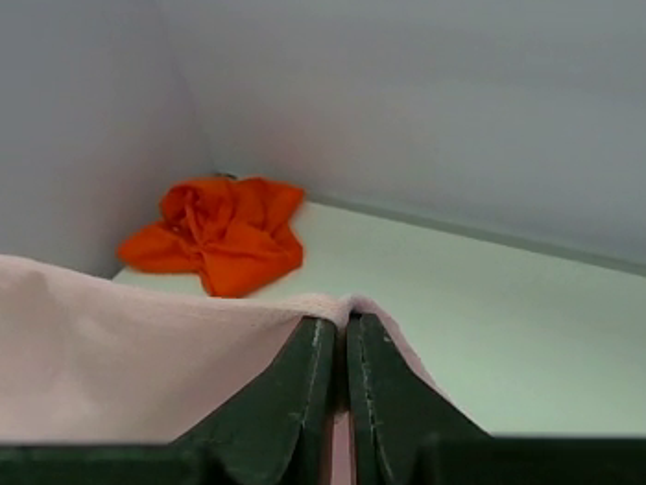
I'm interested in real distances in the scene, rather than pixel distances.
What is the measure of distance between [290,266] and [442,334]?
243 millimetres

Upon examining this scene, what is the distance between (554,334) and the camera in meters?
0.815

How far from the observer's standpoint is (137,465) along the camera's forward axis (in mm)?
40

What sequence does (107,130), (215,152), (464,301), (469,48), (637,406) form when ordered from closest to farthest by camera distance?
1. (637,406)
2. (469,48)
3. (464,301)
4. (107,130)
5. (215,152)

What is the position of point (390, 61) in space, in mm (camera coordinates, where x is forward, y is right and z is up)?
(895, 84, 224)

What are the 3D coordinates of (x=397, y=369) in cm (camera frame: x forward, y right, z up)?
(10.5, 1.1, -1.8)

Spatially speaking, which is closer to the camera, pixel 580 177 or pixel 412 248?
pixel 580 177

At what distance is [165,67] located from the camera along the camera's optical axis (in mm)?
1115

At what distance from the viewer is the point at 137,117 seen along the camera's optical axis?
1.092 metres

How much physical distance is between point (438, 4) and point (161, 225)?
0.521 meters

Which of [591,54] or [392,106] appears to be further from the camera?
[392,106]

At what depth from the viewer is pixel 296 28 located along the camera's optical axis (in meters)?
0.946

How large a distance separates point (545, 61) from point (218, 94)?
532mm

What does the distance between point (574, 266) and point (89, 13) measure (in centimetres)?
72.1

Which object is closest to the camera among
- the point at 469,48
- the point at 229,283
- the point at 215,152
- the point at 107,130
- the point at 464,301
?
the point at 469,48

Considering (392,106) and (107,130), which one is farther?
(107,130)

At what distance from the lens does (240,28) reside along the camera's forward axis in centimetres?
100.3

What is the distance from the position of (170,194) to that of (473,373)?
0.520 meters

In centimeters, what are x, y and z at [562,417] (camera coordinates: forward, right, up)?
(73.1, 24.2, -17.7)

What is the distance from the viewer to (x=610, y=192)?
841 mm

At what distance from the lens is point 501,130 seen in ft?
2.855

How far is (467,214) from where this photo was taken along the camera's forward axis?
0.993 metres

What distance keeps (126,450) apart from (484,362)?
31.45 inches
